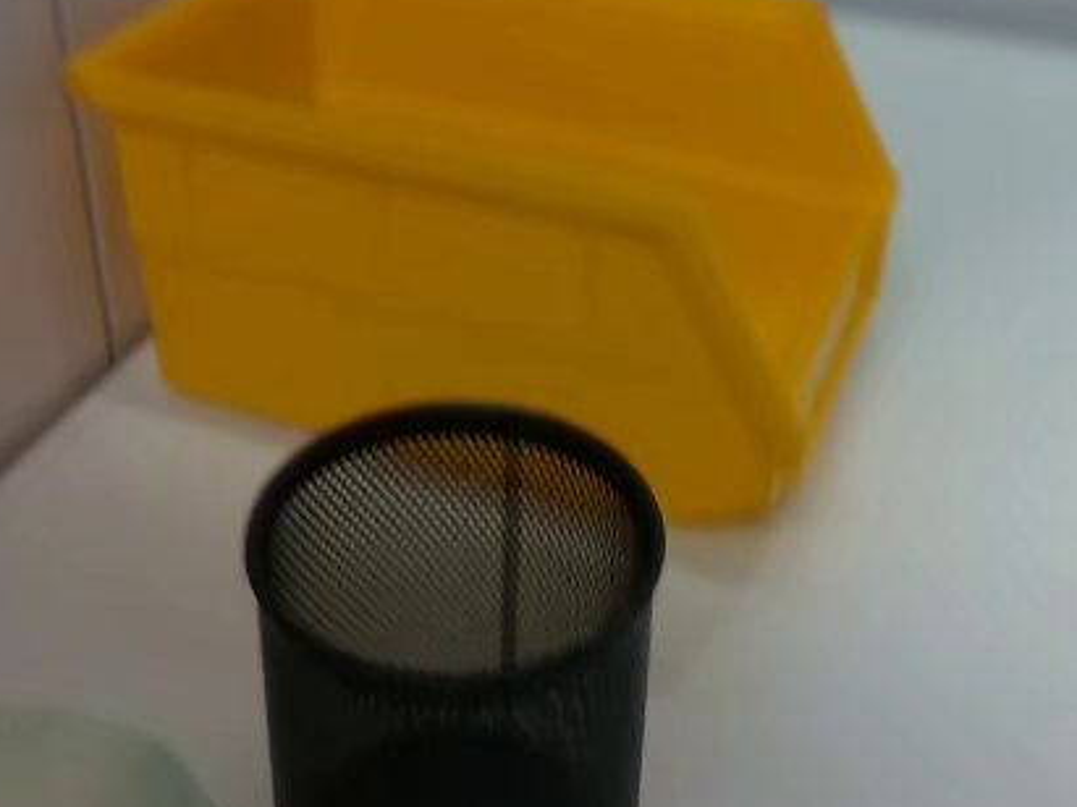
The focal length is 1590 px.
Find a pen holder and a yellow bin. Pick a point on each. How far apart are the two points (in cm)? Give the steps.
Pen holder: at (454, 632), depth ~ 36.8 cm
Yellow bin: at (496, 205), depth ~ 42.0 cm
Difference in the image plane ~ 10.1 cm
Depth difference = 42.0 - 36.8 = 5.2 cm
Distance = sqrt(difference in the image plane**2 + depth difference**2) = sqrt(10.1**2 + 5.2**2) = 11.4 cm
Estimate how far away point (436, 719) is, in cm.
28.5
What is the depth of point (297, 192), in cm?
44.5
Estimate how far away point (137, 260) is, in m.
0.540
